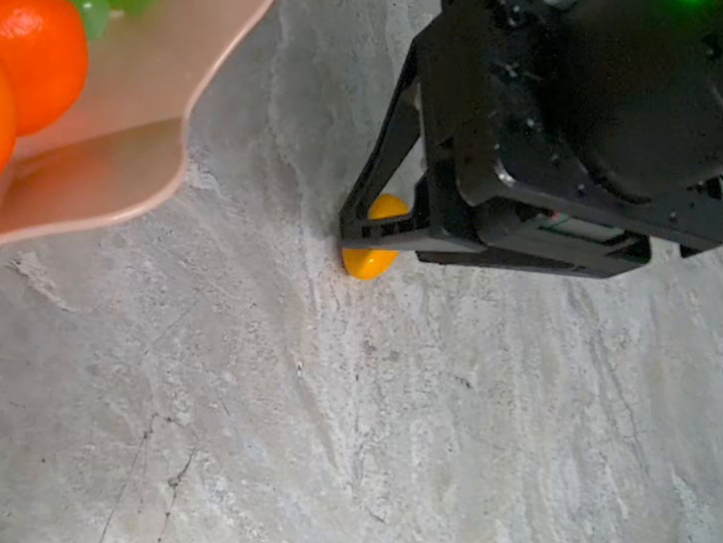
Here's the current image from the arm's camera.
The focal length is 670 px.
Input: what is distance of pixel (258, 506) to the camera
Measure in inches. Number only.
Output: 9
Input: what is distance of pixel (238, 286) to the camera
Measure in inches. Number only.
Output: 10
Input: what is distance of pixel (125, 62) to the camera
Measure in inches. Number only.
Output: 8
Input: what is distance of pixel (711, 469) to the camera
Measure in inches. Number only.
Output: 16
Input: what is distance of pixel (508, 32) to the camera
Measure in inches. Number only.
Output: 8
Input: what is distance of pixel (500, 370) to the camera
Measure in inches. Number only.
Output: 13
